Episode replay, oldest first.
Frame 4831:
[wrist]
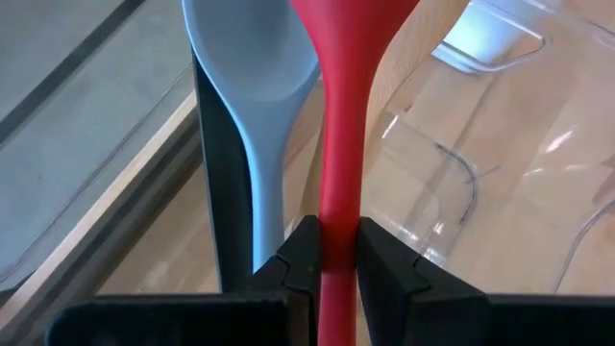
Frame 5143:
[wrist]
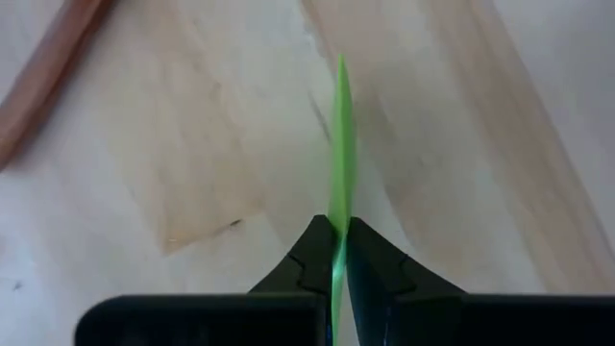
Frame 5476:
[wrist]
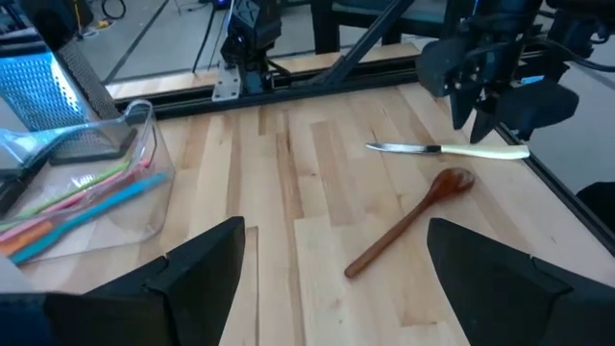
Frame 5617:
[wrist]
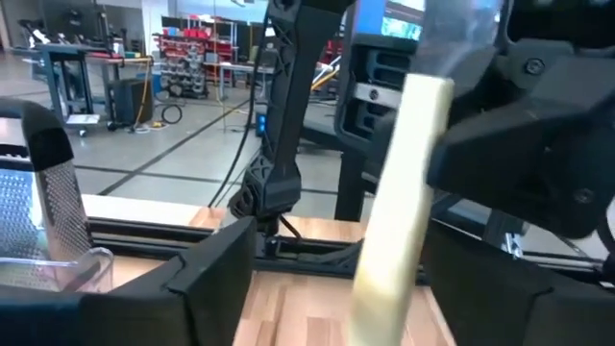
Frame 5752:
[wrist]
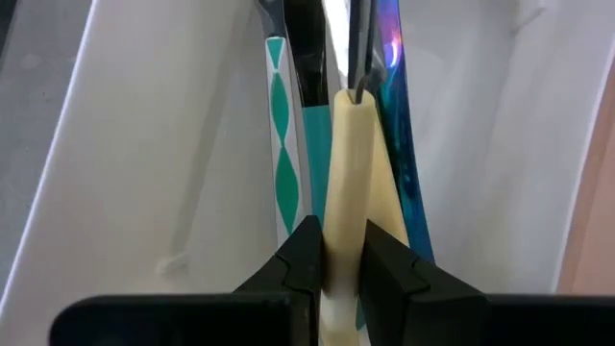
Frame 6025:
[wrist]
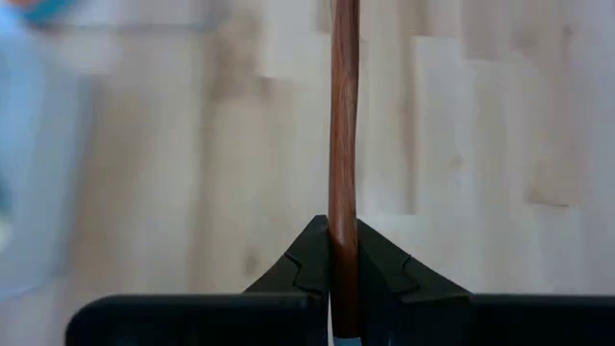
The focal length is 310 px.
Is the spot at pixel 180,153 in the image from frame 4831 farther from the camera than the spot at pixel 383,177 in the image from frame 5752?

yes

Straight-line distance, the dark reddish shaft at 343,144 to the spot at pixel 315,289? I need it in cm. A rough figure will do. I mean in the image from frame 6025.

roughly 5 cm

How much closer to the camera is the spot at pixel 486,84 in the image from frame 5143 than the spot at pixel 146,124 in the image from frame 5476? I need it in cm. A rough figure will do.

25 cm

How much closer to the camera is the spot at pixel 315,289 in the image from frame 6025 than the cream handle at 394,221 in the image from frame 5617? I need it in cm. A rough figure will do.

3 cm

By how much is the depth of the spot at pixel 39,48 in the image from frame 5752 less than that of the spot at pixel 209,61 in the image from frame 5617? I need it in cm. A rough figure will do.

457 cm

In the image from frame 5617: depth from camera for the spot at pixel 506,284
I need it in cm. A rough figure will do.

roughly 7 cm

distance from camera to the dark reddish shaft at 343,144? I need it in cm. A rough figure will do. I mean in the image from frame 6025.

roughly 9 cm

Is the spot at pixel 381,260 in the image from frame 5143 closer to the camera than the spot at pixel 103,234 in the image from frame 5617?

yes

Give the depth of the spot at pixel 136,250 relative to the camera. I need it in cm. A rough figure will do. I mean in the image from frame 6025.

roughly 24 cm

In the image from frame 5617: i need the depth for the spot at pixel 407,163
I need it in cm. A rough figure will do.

roughly 8 cm

